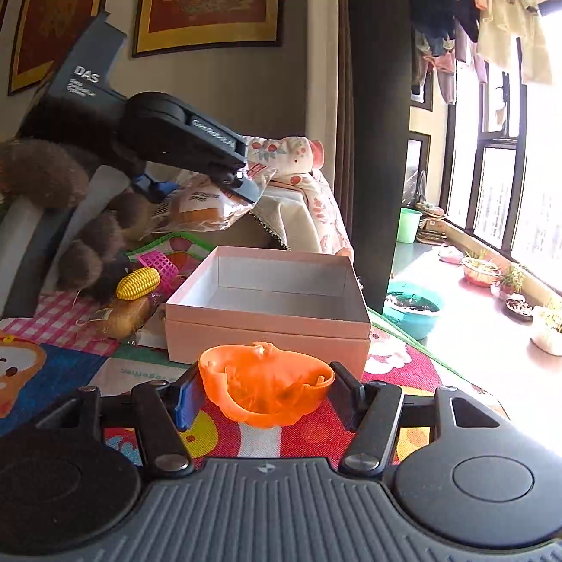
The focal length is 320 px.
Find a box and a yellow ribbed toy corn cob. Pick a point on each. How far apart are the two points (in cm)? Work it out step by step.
Box: at (298, 301), depth ≈ 47.0 cm
Yellow ribbed toy corn cob: at (145, 279), depth ≈ 37.0 cm
Gap across the image ≈ 19.6 cm
Depth gap = 47.0 - 37.0 = 10.0 cm
Total distance = sqrt(gap across the image^2 + depth gap^2) = sqrt(19.6^2 + 10.0^2) = 22.0 cm
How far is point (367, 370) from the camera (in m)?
0.325
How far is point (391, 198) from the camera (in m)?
1.075
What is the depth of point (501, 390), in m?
1.034
